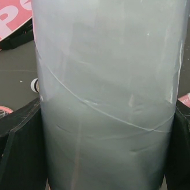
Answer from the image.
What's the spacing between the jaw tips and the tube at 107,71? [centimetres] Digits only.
7.8
